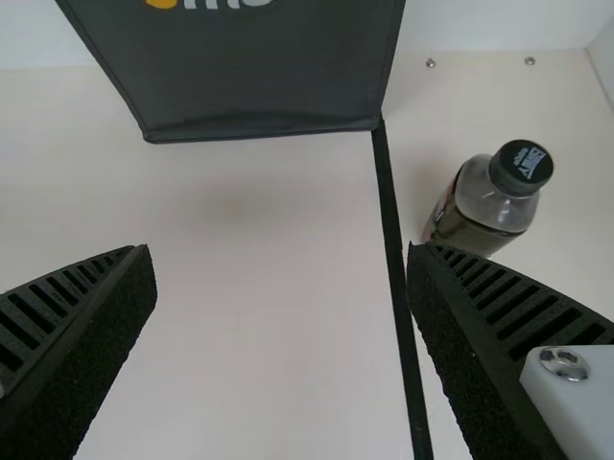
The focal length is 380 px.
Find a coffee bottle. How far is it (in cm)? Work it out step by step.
Pixel: (472, 205)
Endpoints: (453, 181), (534, 215)
Span in pixels = √((534 − 453)² + (215 − 181)²) = 88 px
Physical span ≈ 6.7 cm
Distance from the camera = focal length × physical span ÷ span in pixels = 380 × 6.7 ÷ 88 = 28.9 cm
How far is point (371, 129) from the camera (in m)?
0.47
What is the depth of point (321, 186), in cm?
44.4
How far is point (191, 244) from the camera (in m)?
0.42
